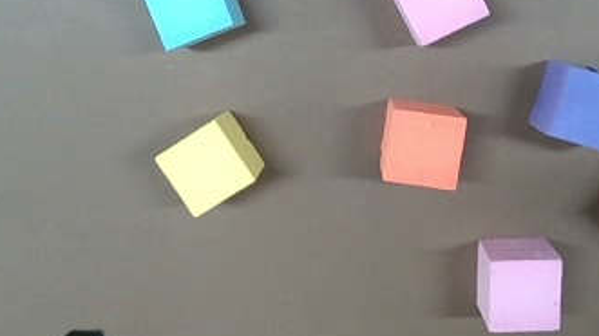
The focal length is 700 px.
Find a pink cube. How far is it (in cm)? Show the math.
Location: (518, 270)
Opposite edges: (519, 239), (519, 331)
Span in pixels = 331 − 239 = 92 px
True span ≈ 7.9 cm
Distance = focal length × true span / span in pixels = 700 × 7.9 / 92 = 60.1 cm
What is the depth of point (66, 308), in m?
0.64
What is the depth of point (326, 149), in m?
0.62
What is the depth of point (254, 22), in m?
0.61
